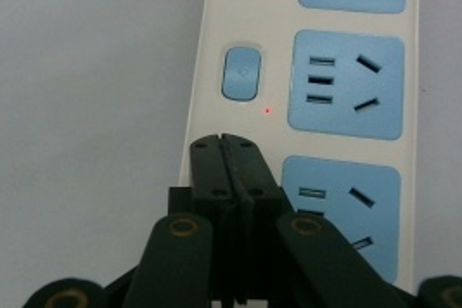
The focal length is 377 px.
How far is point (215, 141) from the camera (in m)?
0.107
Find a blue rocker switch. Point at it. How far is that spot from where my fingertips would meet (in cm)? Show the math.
Where the fingertips would meet: at (222, 165), depth ~ 11.4 cm
Blue rocker switch: at (241, 73), depth ~ 12.3 cm
Ahead = object depth - fingertip depth = 12.3 - 11.4 = 0.9 cm
Right of the fingertips ~ 0.7 cm
Down from the fingertips ~ -2.9 cm
Straight-line distance = sqrt(ahead**2 + right**2 + down**2) = sqrt(0.9**2 + 0.7**2 + (-2.9)**2) = 3.1 cm
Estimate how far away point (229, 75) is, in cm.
12.4
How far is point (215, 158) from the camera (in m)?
0.091
